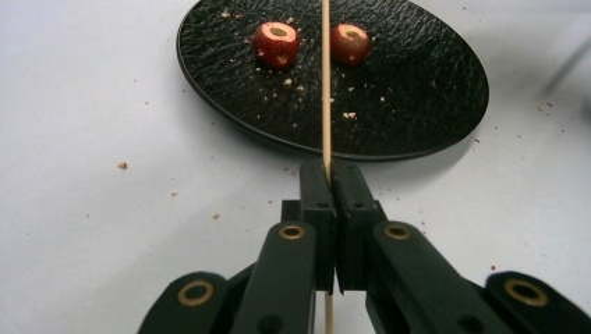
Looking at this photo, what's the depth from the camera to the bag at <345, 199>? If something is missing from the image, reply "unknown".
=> unknown
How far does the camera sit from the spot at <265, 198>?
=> About 15 cm
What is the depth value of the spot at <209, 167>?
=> About 16 cm
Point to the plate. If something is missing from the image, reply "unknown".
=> <418, 105>
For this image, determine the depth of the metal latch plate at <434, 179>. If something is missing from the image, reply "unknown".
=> unknown
